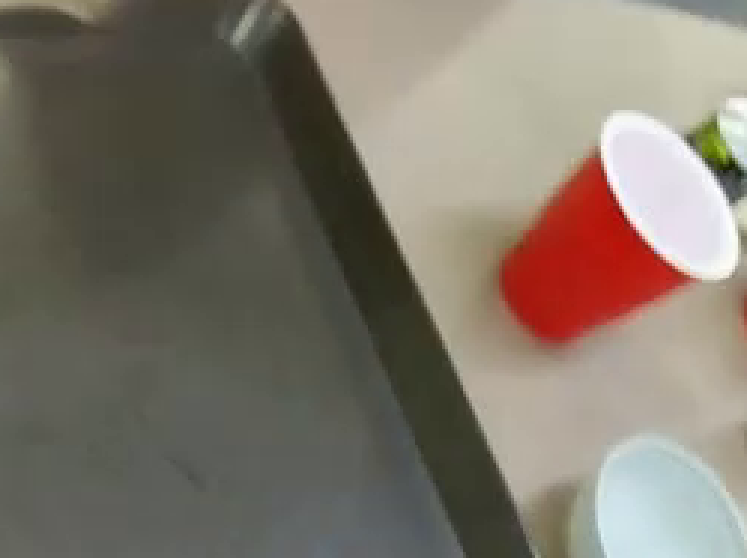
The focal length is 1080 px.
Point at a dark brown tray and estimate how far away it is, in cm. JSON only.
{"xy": [183, 532], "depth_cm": 42.0}
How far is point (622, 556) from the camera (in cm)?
56.8
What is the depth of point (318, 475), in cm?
47.9
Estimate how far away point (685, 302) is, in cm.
74.8
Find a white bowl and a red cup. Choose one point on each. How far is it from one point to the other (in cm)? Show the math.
White bowl: at (655, 538), depth: about 58.3 cm
Red cup: at (634, 231), depth: about 52.3 cm
Difference across the image: about 15.8 cm
Depth difference = 58.3 - 52.3 = 6.0 cm
Straight-line distance = sqrt(difference across the image^2 + depth difference^2) = sqrt(15.8^2 + 6.0^2) = 16.9 cm
